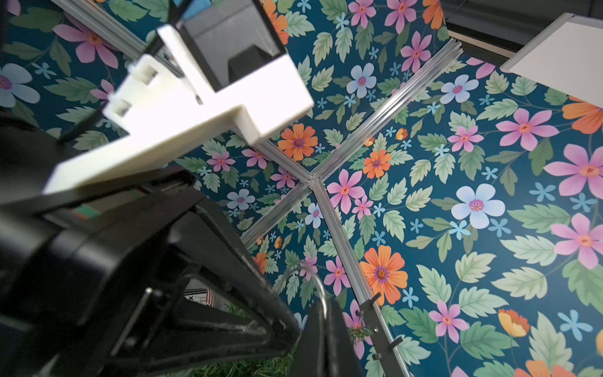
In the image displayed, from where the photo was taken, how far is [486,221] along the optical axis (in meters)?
0.42

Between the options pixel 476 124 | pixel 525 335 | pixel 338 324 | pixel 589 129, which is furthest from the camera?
pixel 476 124

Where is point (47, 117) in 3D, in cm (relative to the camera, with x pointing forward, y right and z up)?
(50.2, -50.9, 13.4)

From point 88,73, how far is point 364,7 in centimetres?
57.9

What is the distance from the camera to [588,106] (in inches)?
14.77

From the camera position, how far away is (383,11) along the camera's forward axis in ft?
1.70

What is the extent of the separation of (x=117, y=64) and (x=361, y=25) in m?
0.52

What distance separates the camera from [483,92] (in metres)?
0.52

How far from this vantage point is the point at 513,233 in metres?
0.38

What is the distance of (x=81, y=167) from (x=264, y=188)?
698mm

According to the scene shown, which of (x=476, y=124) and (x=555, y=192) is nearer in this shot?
(x=555, y=192)

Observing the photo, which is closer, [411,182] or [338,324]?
[338,324]

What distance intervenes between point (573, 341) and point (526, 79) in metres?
0.47

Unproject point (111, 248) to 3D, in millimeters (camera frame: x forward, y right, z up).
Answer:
(64, -49, -14)

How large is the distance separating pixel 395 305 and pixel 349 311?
114 mm

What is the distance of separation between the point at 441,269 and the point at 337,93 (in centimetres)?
46.5

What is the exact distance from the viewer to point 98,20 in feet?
1.32

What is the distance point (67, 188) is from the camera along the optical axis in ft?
0.25

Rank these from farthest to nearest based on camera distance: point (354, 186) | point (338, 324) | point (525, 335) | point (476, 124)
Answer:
point (354, 186) → point (476, 124) → point (525, 335) → point (338, 324)

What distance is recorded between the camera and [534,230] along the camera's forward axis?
1.201 feet

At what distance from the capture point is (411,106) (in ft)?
2.10

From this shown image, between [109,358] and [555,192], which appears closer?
[109,358]

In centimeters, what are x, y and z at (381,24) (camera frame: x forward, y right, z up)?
(53.2, 19.4, 36.8)
